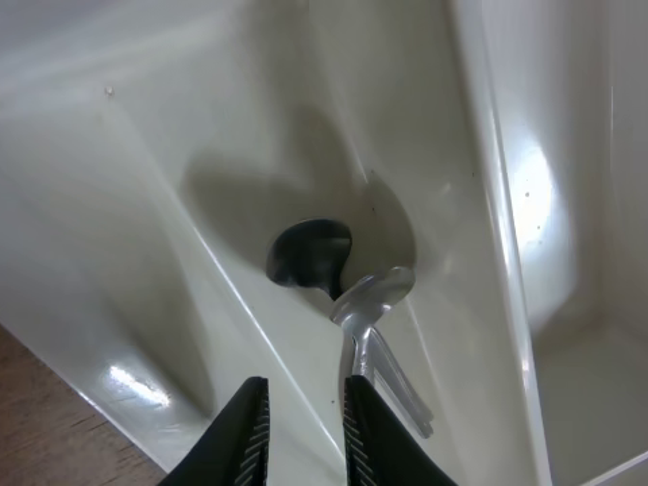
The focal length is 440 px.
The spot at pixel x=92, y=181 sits 11 centimetres from the camera.
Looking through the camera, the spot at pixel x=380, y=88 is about 12 centimetres away.
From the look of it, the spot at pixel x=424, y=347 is 17 centimetres from the camera.
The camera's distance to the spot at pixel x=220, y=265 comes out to 13 centimetres.
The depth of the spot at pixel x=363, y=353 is 15 centimetres.
